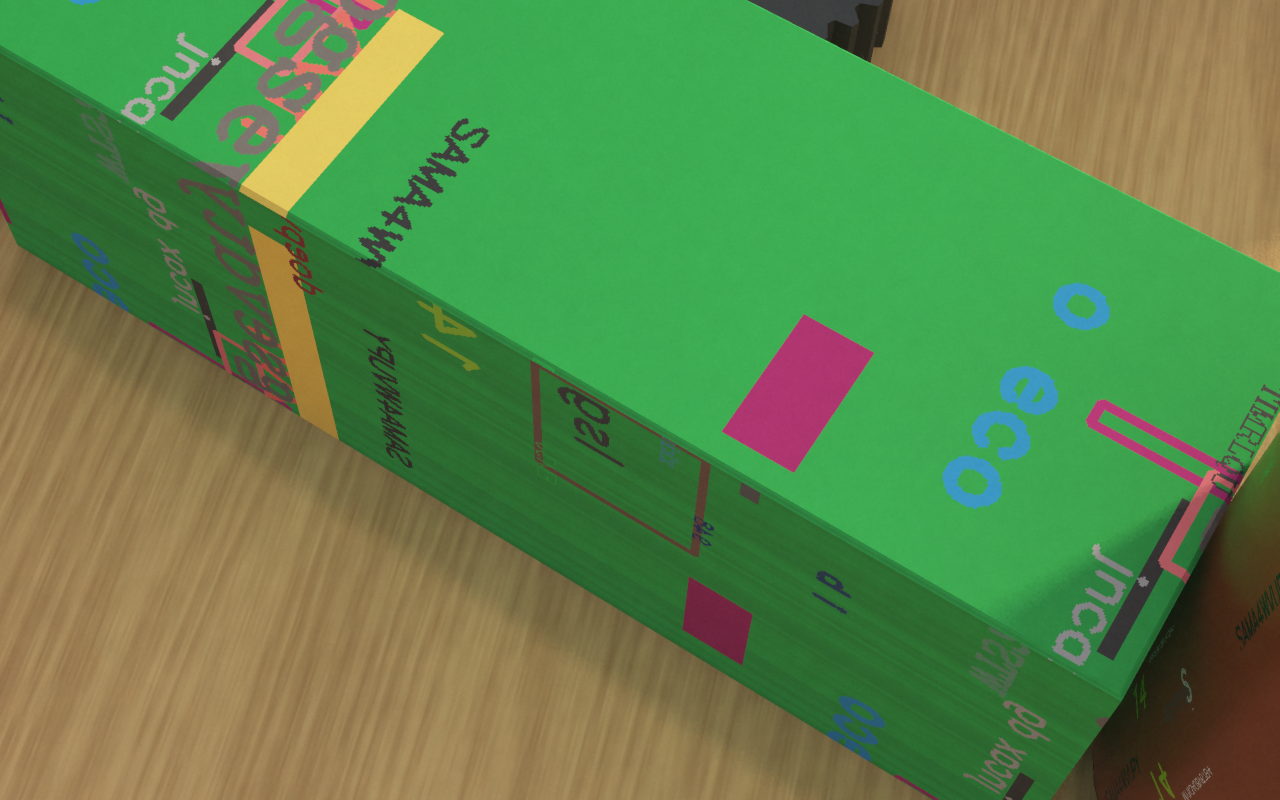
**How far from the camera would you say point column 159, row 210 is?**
About 31.2 cm

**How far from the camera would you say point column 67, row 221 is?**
About 34.0 cm

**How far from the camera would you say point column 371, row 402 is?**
About 32.5 cm

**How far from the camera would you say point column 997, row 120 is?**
About 38.6 cm

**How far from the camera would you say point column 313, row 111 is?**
About 29.4 cm

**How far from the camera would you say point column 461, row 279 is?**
About 28.1 cm

